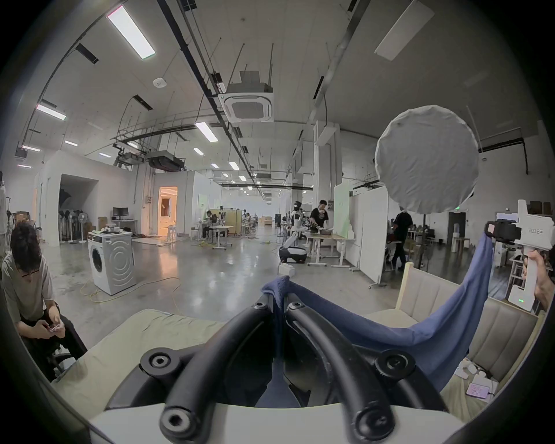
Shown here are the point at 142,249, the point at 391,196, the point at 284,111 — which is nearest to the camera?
the point at 391,196

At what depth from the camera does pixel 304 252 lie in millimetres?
4078

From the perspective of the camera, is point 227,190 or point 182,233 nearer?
point 182,233

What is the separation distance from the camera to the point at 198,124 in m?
3.381

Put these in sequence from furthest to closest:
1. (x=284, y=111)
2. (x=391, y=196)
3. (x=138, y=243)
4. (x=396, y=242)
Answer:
1. (x=284, y=111)
2. (x=138, y=243)
3. (x=396, y=242)
4. (x=391, y=196)

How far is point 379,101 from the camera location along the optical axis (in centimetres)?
381.4

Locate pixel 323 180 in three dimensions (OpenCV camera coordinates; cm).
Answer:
(171.5, -160.2, 592.7)

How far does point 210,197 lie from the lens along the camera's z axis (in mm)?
7068

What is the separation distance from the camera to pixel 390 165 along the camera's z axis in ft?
3.071

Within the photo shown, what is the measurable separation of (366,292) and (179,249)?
17.164 feet

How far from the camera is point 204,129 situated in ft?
11.970

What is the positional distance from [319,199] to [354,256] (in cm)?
277.8

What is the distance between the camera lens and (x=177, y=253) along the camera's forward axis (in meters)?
4.228

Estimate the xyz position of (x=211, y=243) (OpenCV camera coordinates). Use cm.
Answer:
(-239.8, 75.7, 565.5)

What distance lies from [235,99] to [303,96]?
3319 mm

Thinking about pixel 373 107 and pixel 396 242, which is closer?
pixel 396 242

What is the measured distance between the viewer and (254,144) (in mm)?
7784

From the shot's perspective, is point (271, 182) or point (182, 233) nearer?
point (182, 233)

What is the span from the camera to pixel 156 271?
2.630m

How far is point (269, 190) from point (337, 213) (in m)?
3.821

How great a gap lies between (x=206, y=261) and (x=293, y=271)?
2164mm

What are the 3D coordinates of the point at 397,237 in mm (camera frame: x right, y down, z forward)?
(2916, 365, 3308)

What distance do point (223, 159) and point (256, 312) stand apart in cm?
818.0
